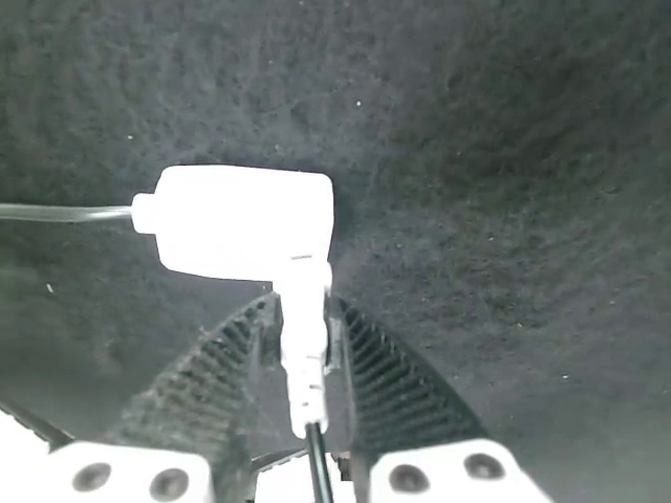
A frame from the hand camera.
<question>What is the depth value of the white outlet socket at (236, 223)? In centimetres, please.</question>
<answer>Looks like 13 cm.</answer>
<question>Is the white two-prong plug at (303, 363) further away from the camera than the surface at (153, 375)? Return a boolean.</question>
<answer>false</answer>
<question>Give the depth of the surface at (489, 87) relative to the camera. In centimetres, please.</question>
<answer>The camera is 12 cm from the surface at (489, 87).</answer>
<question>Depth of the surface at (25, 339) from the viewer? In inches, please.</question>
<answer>That's 8 in.</answer>
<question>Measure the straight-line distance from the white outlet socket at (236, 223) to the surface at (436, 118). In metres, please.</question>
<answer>Straight line: 0.06 m.</answer>
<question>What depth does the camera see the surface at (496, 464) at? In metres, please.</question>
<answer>The depth is 0.08 m.</answer>
